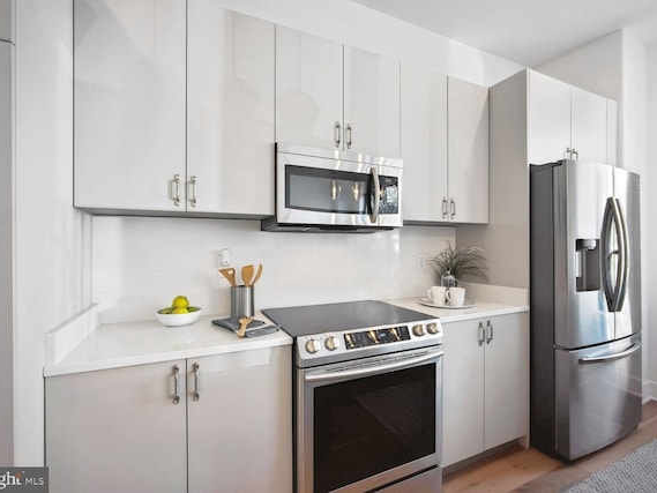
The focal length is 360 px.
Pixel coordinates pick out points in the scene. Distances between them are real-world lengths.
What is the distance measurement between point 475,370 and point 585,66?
2772mm

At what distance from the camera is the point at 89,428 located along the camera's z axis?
1.26 m

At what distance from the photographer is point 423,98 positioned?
7.56 ft

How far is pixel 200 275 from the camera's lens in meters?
2.02

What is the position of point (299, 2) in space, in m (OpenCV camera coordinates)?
(-0.18, -1.56, 2.29)

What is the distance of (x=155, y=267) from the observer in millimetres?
1926

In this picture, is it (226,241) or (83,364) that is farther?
(226,241)

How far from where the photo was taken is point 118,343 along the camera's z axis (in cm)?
148

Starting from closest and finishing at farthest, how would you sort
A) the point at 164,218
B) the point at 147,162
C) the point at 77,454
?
the point at 77,454
the point at 147,162
the point at 164,218

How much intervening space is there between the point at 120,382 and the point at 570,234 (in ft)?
7.93

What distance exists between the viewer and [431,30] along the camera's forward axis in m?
2.73

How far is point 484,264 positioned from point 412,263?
20.2 inches

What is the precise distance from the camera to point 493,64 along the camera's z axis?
10.0 ft

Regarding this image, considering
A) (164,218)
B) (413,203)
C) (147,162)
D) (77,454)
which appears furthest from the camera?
(413,203)

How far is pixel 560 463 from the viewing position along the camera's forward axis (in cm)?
211

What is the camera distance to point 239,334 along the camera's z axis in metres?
1.54

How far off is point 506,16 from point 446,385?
260 centimetres

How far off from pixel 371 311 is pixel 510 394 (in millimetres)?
1056

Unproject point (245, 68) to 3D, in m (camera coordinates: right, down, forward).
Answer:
(-0.41, -0.89, 1.79)

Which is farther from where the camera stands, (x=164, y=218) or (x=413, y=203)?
(x=413, y=203)

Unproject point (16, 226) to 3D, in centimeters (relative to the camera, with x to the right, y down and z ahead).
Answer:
(-88, -6, 103)

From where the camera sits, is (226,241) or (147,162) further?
(226,241)

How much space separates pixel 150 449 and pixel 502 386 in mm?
1939
